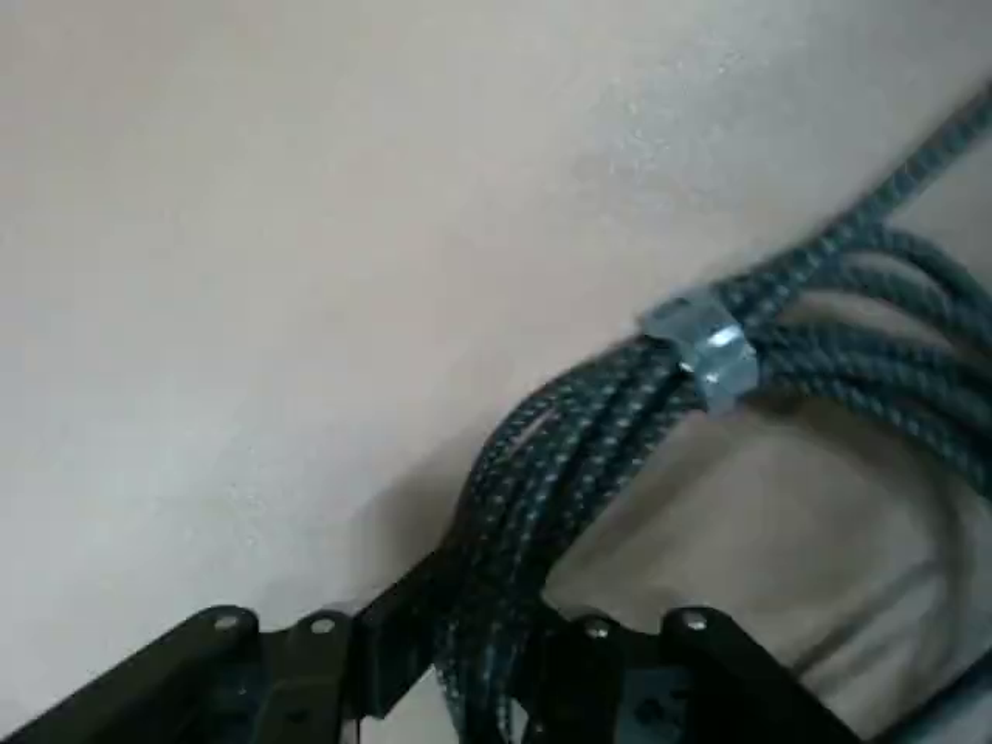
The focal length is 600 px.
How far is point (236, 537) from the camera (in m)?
0.150
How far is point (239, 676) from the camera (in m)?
0.094
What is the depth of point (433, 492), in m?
0.143
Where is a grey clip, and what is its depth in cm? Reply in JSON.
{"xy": [718, 355], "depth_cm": 12.2}
